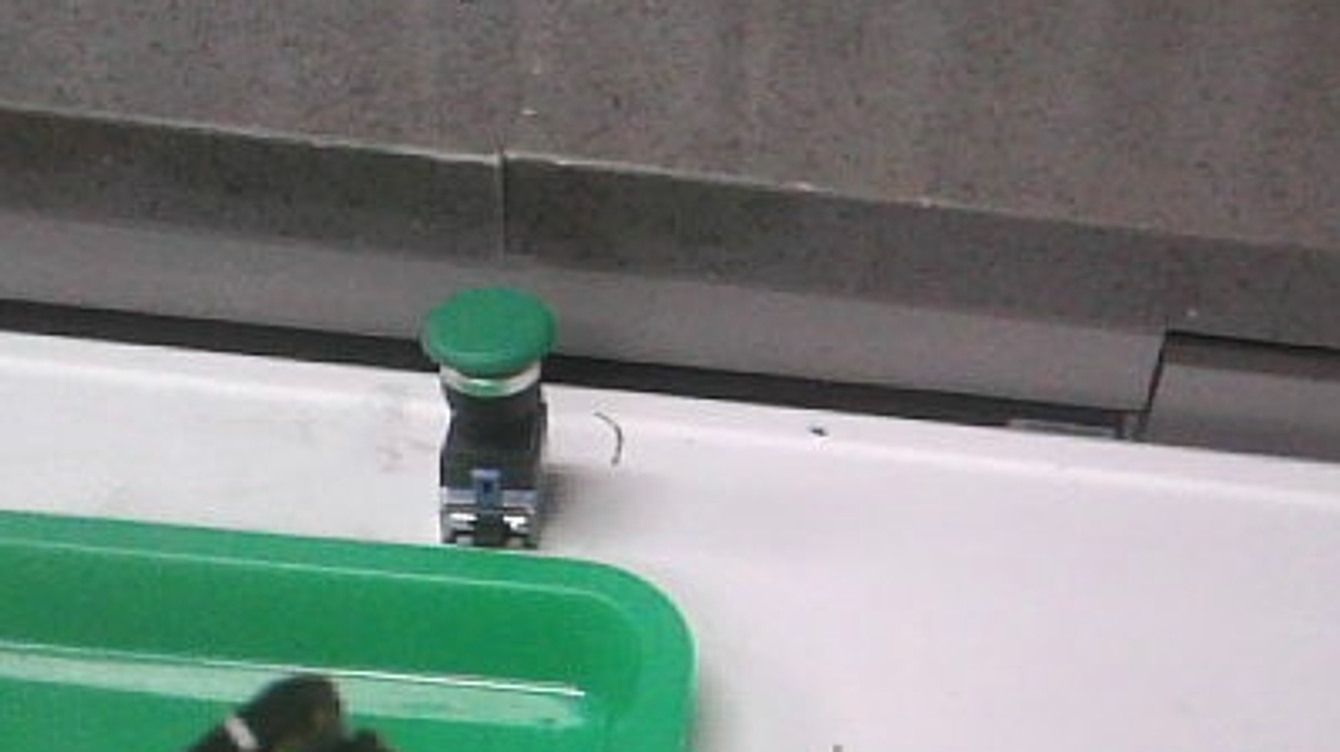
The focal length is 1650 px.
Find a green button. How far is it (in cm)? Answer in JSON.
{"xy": [492, 334], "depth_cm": 48.3}
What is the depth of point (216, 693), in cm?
45.8
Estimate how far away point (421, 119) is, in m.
0.540
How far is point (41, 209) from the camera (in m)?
0.546
